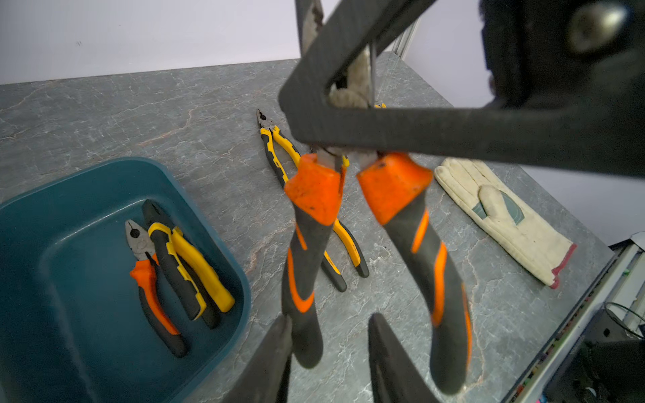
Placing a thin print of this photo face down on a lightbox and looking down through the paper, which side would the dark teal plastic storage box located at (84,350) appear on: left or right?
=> right
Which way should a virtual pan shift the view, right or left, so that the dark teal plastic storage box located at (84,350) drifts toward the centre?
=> left
